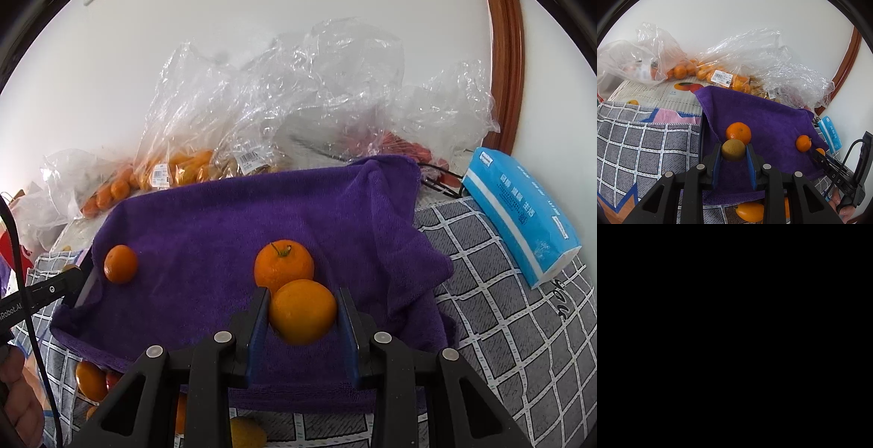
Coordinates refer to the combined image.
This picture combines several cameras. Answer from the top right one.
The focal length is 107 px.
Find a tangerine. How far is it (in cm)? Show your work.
Position in the image: (738, 132)
Opposite edges: (726, 128), (751, 136)
Apparent size = √((751 − 726)² + (136 − 128)²) = 26 px
True size ≈ 4.1 cm
Depth = focal length × true size / apparent size = 107 × 4.1 / 26 = 16.9 cm
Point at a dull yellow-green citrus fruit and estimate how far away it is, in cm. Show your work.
Position in the image: (733, 149)
Opposite edges: (721, 150), (745, 150)
Apparent size = 745 − 721 = 24 px
True size ≈ 2.5 cm
Depth = focal length × true size / apparent size = 107 × 2.5 / 24 = 11.1 cm
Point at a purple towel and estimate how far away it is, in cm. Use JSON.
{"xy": [760, 117], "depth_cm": 24.9}
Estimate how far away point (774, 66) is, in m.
0.29
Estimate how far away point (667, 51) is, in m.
0.12
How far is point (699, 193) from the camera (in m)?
0.05
